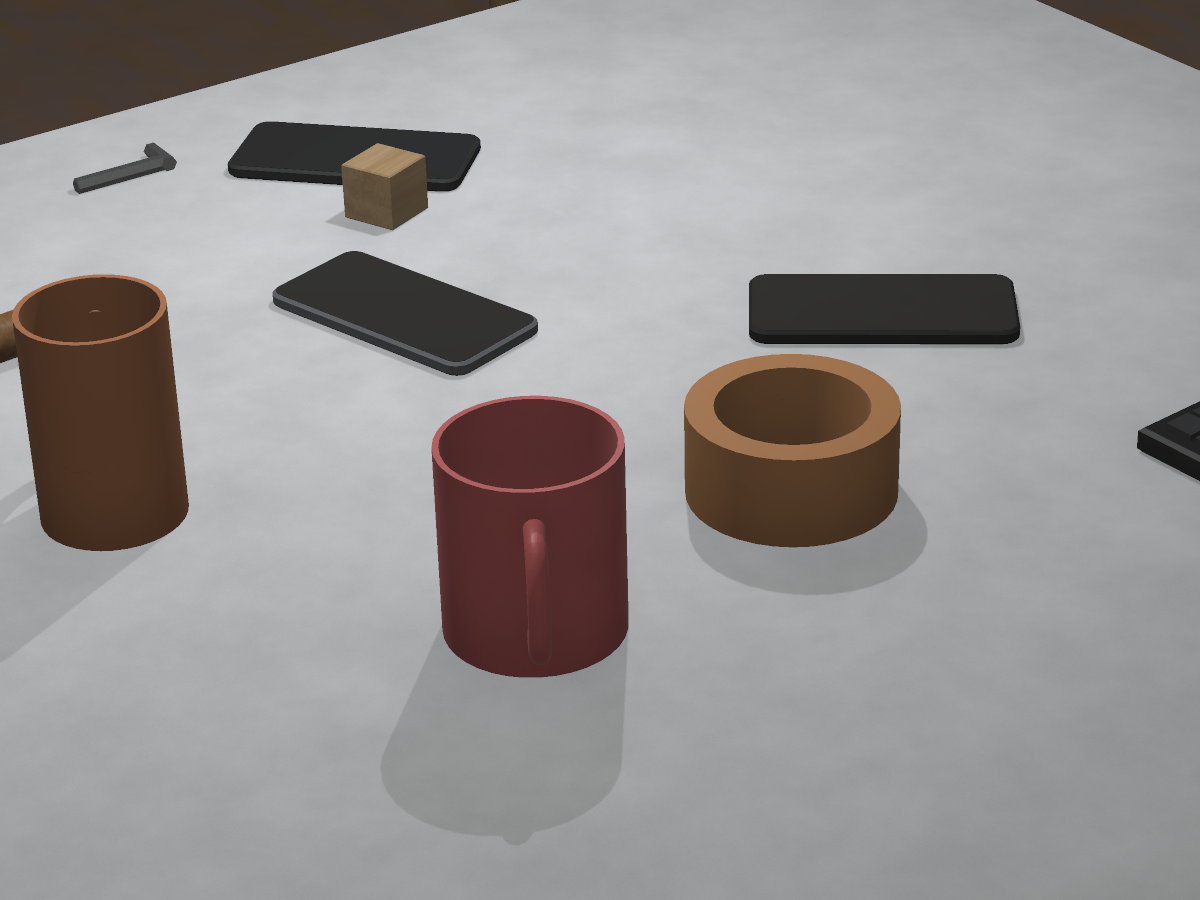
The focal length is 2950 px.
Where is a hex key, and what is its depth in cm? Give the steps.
Location: (128, 170)
Opposite edges: (74, 179), (169, 154)
Apparent span = sqrt((169 - 74)**2 + (179 - 154)**2) = 98 px
Physical span ~ 6.0 cm
Depth = focal length * physical span / apparent span = 2950 * 6.0 / 98 = 180.6 cm
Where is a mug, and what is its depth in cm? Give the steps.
Location: (531, 546)
Opposite edges: (526, 396), (533, 677)
Apparent span = sqrt((533 - 526)**2 + (677 - 396)**2) = 281 px
Physical span ~ 12.8 cm
Depth = focal length * physical span / apparent span = 2950 * 12.8 / 281 = 134.4 cm
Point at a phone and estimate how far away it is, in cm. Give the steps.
Location: (883, 309)
Opposite edges: (749, 308), (1016, 308)
Apparent span = 1016 - 749 = 267 px
Physical span ~ 14.4 cm
Depth = focal length * physical span / apparent span = 2950 * 14.4 / 267 = 159.1 cm
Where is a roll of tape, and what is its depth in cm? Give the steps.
Location: (792, 477)
Opposite edges: (684, 450), (899, 450)
Apparent span = 899 - 684 = 215 px
Physical span ~ 10.3 cm
Depth = focal length * physical span / apparent span = 2950 * 10.3 / 215 = 141.3 cm
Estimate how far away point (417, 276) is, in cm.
163.7
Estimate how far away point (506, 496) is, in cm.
126.5
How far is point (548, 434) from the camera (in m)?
1.342
